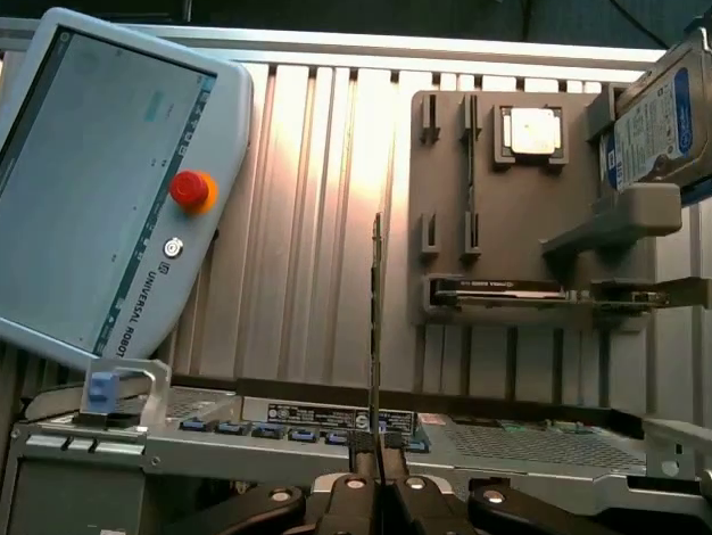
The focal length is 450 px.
Is the spot at pixel (157, 89) located more distant from the camera compared to the hard drive at (663, 108)? Write 1 for yes and 0 for no.

1

Report the depth value at the spot at pixel (259, 352). Use a full sentence.

The spot at pixel (259, 352) lies at roughly 396 millimeters from the camera.

How far back from the lens is the spot at pixel (585, 326)? Use a full sentence.

Along the camera's viewing axis, the spot at pixel (585, 326) is 389 millimeters out.

Camera-to-spot at pixel (98, 59) range? Tell me briefly.

The depth of the spot at pixel (98, 59) is 408 millimeters.

